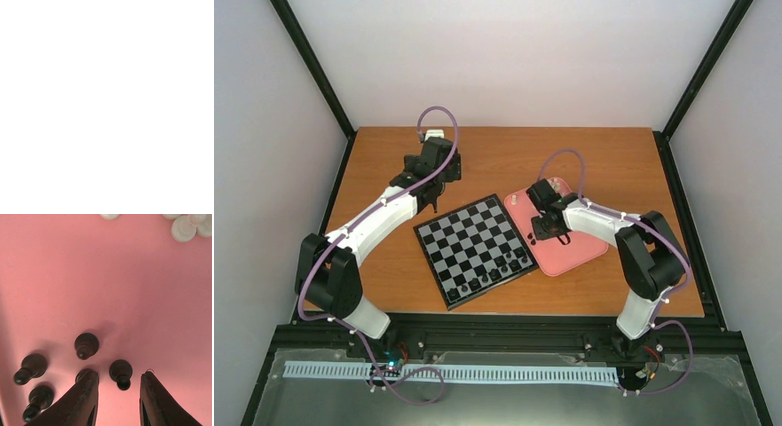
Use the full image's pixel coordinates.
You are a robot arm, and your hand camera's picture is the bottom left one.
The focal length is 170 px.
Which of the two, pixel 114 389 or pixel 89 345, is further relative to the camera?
pixel 114 389

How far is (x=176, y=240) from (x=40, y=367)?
11.9cm

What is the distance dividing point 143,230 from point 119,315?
0.057 m

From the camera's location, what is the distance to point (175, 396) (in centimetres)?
12.1

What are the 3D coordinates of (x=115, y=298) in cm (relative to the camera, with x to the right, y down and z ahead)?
(0.7, -1.4, 11.3)

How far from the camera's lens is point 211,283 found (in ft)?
0.369

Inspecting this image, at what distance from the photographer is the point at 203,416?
12.2 cm

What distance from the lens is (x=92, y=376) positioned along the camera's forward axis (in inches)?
3.32

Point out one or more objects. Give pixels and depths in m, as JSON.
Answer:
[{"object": "black pawn", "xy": [121, 373], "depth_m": 0.106}]

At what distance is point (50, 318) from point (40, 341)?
16 mm

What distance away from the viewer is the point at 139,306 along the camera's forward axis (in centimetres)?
11.4

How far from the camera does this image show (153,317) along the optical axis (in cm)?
11.5

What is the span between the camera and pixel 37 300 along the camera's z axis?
4.46 inches

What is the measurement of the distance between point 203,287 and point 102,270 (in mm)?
69

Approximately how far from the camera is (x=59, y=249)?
0.110 meters

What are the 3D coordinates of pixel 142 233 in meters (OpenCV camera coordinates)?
(0.023, -0.056, 0.109)
